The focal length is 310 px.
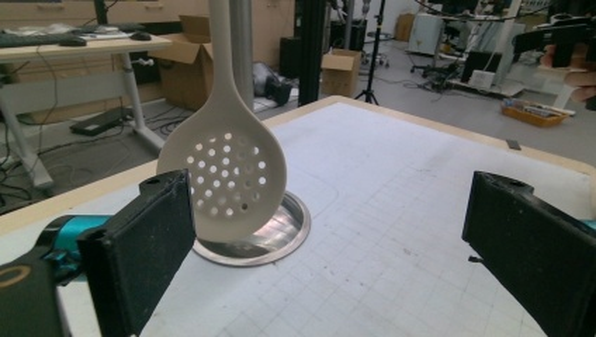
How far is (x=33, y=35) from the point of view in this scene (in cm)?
130.2

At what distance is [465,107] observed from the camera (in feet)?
9.331

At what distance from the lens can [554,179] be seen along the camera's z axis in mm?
497

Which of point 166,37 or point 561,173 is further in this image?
point 166,37

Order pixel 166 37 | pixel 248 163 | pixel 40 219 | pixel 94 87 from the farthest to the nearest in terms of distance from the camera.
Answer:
pixel 166 37 > pixel 94 87 > pixel 40 219 > pixel 248 163

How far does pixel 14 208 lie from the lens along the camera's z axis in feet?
4.392

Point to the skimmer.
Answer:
[224, 174]

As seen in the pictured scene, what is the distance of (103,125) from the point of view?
202.7 centimetres

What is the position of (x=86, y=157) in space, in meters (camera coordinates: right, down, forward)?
(-1.209, -0.060, 1.728)

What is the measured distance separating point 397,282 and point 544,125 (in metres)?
2.945

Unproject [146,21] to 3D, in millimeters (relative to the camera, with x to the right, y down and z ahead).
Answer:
(-1157, -1123, 2315)

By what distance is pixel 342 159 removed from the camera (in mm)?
512

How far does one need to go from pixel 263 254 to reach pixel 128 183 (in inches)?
9.41

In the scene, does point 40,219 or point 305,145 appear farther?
point 305,145

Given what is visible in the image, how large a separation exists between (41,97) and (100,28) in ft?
1.587

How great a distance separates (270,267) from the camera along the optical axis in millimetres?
307

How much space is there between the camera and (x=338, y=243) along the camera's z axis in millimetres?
340

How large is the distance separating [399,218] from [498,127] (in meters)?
2.588
